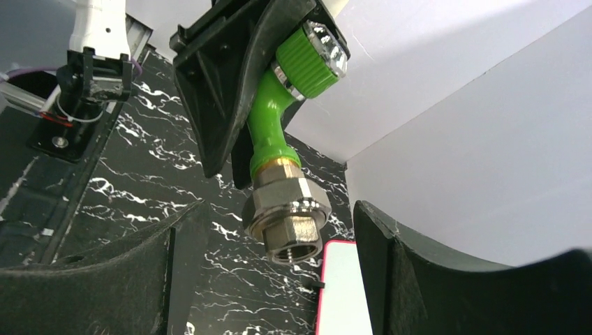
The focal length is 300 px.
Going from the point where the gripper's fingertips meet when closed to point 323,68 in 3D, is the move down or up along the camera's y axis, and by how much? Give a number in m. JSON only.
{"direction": "up", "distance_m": 0.073}

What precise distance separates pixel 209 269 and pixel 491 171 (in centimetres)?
68.5

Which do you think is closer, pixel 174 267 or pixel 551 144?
pixel 174 267

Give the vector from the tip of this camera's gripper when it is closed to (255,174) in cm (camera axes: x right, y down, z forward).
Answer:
(-1.4, -1.5, 0.8)

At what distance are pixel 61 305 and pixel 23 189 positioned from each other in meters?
0.492

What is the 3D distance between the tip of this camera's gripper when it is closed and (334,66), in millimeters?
82

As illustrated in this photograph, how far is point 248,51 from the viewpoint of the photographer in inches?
6.65

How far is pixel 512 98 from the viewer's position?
762 mm

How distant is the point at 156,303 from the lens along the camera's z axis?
0.090 m

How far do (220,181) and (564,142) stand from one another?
751 mm

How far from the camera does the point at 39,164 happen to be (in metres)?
0.441

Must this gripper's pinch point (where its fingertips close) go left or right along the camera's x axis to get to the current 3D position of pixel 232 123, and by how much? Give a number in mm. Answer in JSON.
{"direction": "left", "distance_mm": 30}

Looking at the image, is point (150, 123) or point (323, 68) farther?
point (150, 123)

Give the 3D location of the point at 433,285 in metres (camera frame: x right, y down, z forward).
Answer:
(0.029, 0.025, 0.064)

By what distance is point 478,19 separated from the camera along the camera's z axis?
723mm

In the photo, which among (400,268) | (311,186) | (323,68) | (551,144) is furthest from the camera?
(551,144)

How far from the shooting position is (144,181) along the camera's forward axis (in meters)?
0.539

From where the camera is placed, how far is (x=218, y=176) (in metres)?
0.665

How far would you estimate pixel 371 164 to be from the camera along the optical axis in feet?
3.361

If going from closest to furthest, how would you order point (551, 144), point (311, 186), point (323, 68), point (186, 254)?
point (186, 254), point (311, 186), point (323, 68), point (551, 144)

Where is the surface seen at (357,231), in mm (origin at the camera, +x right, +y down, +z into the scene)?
(27, 27, 136)

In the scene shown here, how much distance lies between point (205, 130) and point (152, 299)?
0.121 m

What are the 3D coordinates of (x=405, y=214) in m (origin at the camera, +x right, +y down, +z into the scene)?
(0.311, 0.125, 0.859)

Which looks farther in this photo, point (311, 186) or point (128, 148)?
point (128, 148)

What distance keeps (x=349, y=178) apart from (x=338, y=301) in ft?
1.632

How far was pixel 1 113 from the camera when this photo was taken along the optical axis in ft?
1.438

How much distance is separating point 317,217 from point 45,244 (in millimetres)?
444
